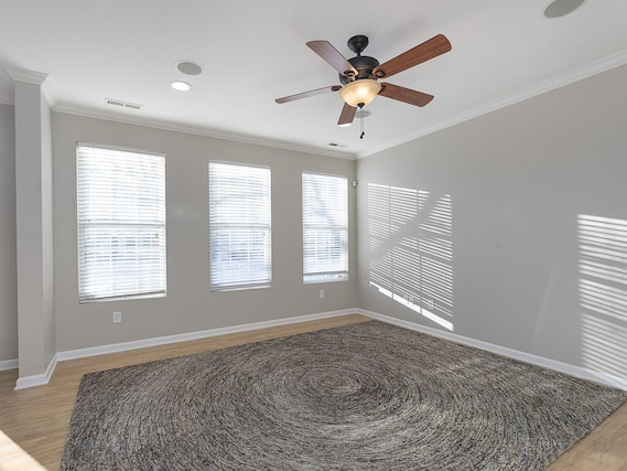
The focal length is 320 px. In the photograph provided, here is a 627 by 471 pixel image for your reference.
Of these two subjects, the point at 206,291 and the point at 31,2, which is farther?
the point at 206,291

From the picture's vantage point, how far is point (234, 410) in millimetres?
2400

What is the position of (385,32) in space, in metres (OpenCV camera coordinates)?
(0.51, -1.45, 2.32)

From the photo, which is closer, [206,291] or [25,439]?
[25,439]

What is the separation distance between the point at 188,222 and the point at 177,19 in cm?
244

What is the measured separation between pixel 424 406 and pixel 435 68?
277cm

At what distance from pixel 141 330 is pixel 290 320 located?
2.02 metres

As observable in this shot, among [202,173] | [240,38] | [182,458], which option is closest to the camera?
[182,458]

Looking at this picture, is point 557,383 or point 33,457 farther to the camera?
point 557,383

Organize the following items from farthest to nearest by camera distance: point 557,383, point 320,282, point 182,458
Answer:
point 320,282 > point 557,383 > point 182,458

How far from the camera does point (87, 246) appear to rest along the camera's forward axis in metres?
3.56

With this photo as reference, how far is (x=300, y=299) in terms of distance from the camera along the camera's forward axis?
16.5 feet

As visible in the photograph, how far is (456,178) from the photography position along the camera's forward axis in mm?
3982

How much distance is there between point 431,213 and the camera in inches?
168

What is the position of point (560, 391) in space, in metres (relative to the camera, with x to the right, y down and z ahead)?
(2.00, 1.26, 2.67)

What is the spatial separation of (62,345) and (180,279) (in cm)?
135

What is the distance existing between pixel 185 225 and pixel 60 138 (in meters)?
1.58

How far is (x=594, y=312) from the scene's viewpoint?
9.53 feet

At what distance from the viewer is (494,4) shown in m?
2.09

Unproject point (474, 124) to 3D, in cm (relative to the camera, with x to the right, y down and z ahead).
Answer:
(187, -130, 382)

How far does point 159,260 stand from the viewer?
396 centimetres

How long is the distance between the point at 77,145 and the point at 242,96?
6.35 ft

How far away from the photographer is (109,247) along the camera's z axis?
367 centimetres
